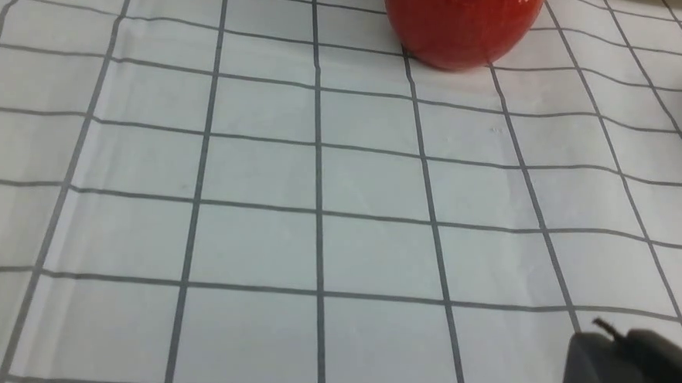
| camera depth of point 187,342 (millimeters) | 218 |
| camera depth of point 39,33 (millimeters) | 312 |
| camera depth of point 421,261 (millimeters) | 263 |
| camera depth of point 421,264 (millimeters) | 262 |
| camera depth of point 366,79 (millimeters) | 343 |
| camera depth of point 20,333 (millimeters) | 209 |
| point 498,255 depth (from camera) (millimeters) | 274 |
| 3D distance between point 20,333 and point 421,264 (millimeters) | 138 |
